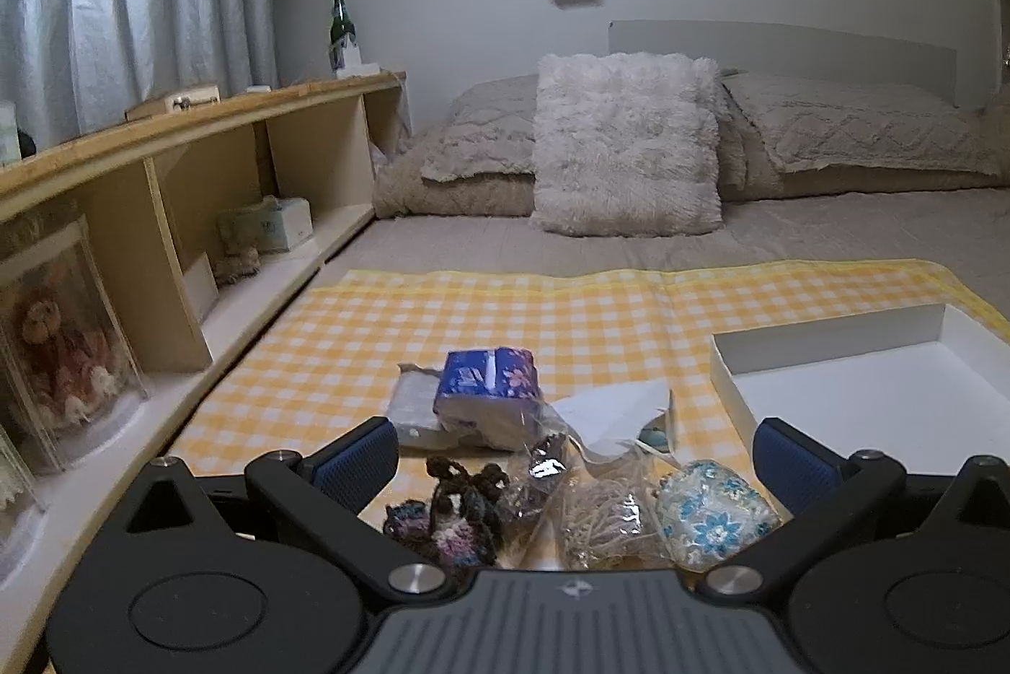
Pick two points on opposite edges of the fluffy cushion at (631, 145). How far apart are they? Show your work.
True span ≈ 35.0 cm
Edges: (534, 145), (718, 145)
Span in pixels = 718 − 534 = 184 px
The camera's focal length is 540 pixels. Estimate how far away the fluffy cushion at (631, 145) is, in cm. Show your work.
Depth = focal length × true span ÷ span in pixels = 540 × 35.0 ÷ 184 = 102.7 cm
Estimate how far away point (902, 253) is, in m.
0.800
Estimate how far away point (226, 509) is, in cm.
8.1
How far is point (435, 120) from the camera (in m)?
1.388
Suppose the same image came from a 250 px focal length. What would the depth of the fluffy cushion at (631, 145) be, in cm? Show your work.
Depth = focal length × true span ÷ span in pixels = 250 × 35.0 ÷ 184 = 47.6 cm
